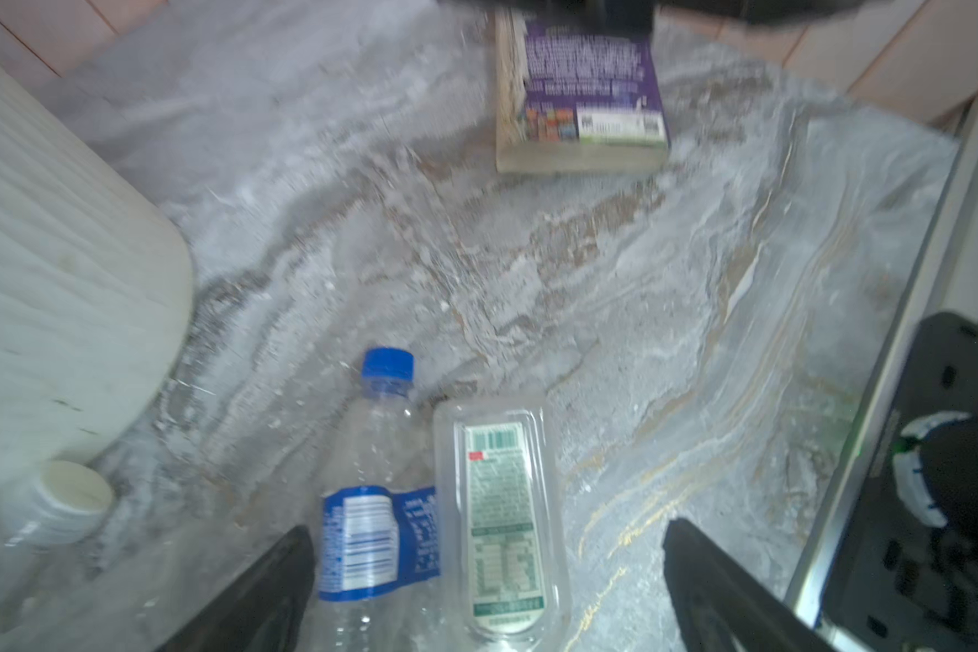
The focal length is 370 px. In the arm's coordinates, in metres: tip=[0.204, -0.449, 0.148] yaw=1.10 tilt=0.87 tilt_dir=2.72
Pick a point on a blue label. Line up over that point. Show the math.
Blue label: at (379, 554)
Going straight down, the gripper lands at: (494, 528)
Offset right in the picture ≈ -0.049 m
Offset up in the picture ≈ -0.009 m
Picture right, in the arm's axes = (cos(yaw), sin(yaw)) = (cos(1.10), sin(1.10)) = (0.454, 0.891)
Picture up, in the arm's axes = (-sin(yaw), cos(yaw)) = (-0.891, 0.454)
Move = offset right * picture right + offset up * picture up = -0.049 * (0.454, 0.891) + (-0.009) * (-0.891, 0.454) = (-0.014, -0.048) m
Goal = tip + move = (0.204, -0.449) + (-0.014, -0.048) = (0.190, -0.497) m
Length of the move = sqrt((-0.014)^2 + (-0.048)^2) = 0.050 m
Lined up already (within 0.02 m)? 0.050 >= 0.02, so no
